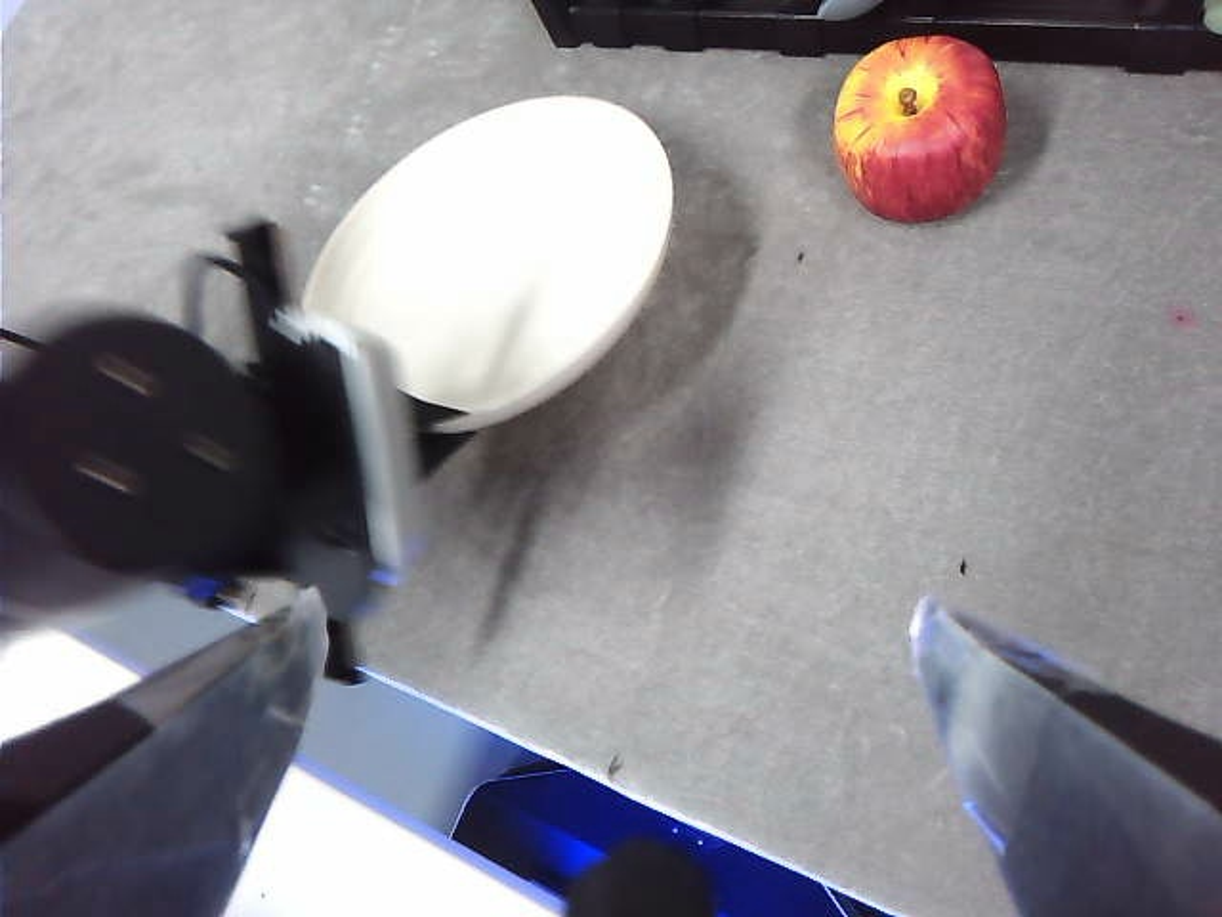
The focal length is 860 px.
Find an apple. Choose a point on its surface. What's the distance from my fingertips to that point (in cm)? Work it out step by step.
Where the fingertips would meet: pixel (625, 621), depth ~ 13.4 cm
Apple: pixel (917, 128), depth ~ 34.5 cm
Forward = object depth - fingertip depth = 34.5 - 13.4 = 21.1 cm
Right of the fingertips ~ 11.6 cm
Down from the fingertips ~ -15.6 cm
Straight-line distance = sqrt(forward**2 + right**2 + down**2) = sqrt(21.1**2 + 11.6**2 + (-15.6)**2) = 28.7 cm
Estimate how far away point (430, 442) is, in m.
0.332
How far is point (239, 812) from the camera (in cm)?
10.6
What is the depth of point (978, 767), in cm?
11.5
